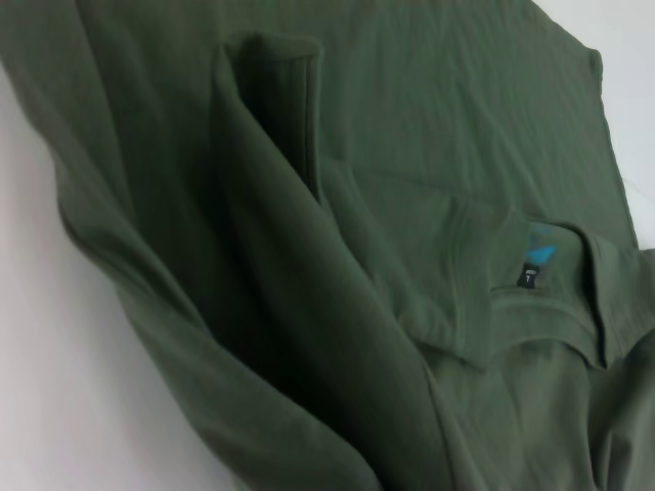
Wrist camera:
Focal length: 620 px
The point at column 55, row 344 and the point at column 614, row 101 differ in depth, and the closer of them is the point at column 55, row 344.
Looking at the point at column 613, row 74 and the point at column 161, row 447, the camera sits closer to the point at column 161, row 447.
Of the point at column 626, row 161 and the point at column 620, row 47, the one with the larger depth is the point at column 620, row 47.
The point at column 35, row 399 sits 6.5 inches from the camera.
The Euclidean distance from the point at column 614, row 101 to the point at column 620, row 47 measures 4.1 inches.
